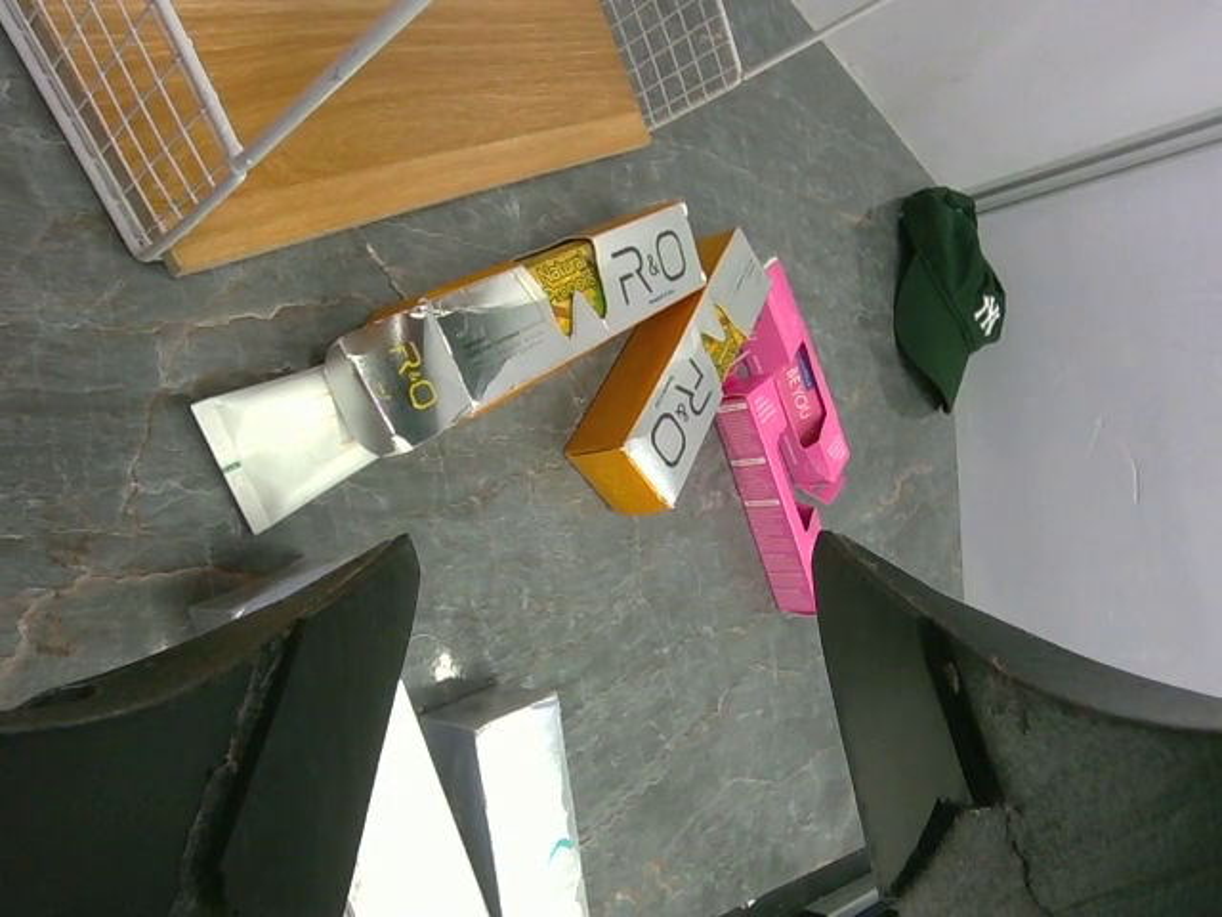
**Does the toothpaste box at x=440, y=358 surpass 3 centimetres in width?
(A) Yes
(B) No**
(A) Yes

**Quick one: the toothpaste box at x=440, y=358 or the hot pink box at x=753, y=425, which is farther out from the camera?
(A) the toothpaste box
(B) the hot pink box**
(B) the hot pink box

